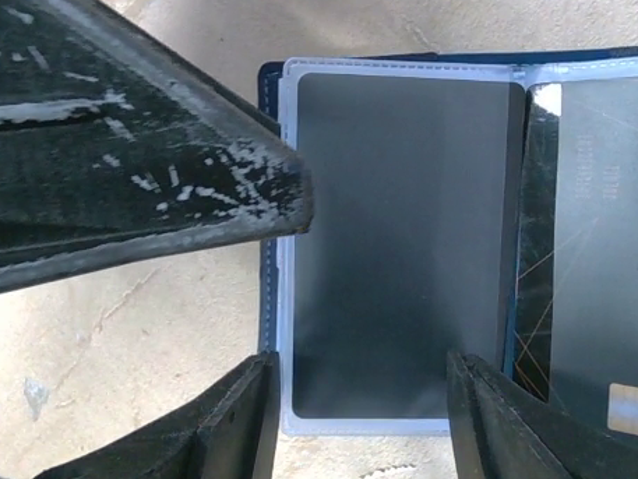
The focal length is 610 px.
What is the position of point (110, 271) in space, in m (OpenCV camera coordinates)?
(-0.080, 0.012, 0.242)

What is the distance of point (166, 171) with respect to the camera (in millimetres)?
96

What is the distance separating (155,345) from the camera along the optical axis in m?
0.231

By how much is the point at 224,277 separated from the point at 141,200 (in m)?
0.118

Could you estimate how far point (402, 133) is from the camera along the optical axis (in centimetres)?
15.4

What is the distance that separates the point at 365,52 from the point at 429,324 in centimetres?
8.3

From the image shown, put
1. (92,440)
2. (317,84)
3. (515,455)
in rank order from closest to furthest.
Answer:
(515,455)
(317,84)
(92,440)

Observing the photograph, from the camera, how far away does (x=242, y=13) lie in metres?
0.203

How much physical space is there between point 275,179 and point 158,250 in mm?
22

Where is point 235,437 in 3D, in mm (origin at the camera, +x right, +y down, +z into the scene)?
(-13, 32, 100)

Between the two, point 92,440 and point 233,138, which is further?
point 92,440

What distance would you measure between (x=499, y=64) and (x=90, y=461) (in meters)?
0.125

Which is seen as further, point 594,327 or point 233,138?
point 594,327

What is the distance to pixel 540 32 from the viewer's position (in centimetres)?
15.3

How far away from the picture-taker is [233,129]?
96 mm

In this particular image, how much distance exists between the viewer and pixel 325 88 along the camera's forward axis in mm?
163

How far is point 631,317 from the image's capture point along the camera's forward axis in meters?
0.128

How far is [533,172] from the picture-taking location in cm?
14.0

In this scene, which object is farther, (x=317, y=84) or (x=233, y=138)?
(x=317, y=84)

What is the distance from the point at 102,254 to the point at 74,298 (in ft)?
0.568

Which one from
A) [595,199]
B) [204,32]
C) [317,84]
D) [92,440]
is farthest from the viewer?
[92,440]

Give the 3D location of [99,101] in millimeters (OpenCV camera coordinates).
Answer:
(-32, -20, 92)

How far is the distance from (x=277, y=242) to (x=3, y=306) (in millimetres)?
168
